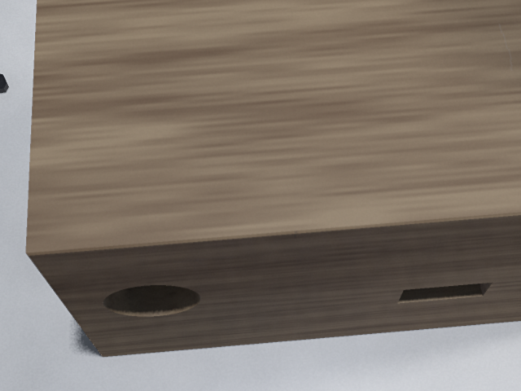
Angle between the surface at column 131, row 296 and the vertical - 56 degrees
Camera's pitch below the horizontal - 64 degrees
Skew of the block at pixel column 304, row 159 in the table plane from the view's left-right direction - 5 degrees
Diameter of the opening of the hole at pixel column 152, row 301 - 0.026 m
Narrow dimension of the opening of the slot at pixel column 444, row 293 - 0.012 m
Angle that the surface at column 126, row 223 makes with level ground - 0 degrees
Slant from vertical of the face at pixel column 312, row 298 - 0 degrees
